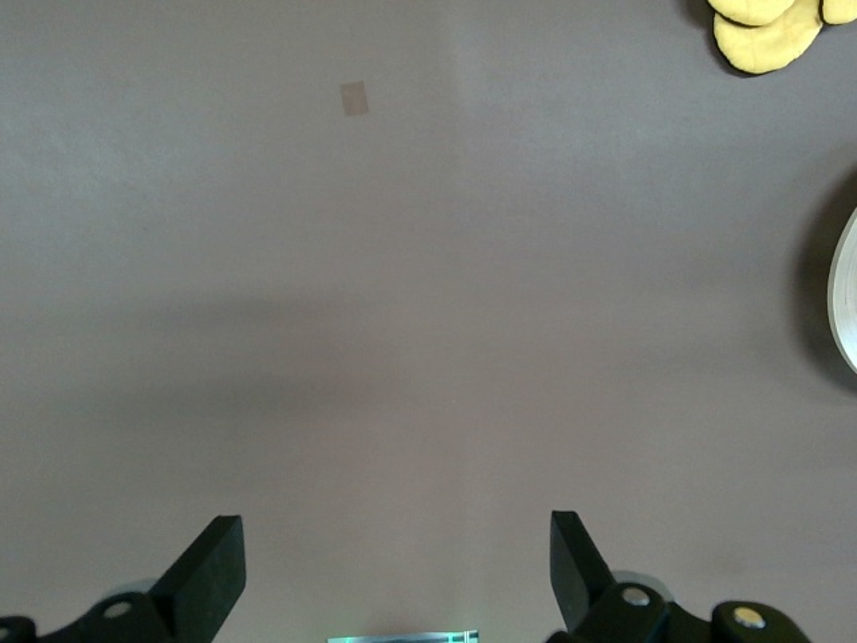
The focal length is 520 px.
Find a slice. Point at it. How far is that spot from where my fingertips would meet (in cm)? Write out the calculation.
Where the fingertips would meet: pixel (400, 523), depth ≈ 16.4 cm
Slice: pixel (757, 50), depth ≈ 49.4 cm
Forward = object depth - fingertip depth = 49.4 - 16.4 = 33.0 cm
Right of the fingertips ≈ 32.2 cm
Down from the fingertips ≈ -32.8 cm
Straight-line distance = √(forward² + right² + down²) = √(33.0² + 32.2² + (-32.8)²) = 56.6 cm
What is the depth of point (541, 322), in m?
0.564
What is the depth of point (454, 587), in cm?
64.4
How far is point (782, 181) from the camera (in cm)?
53.4
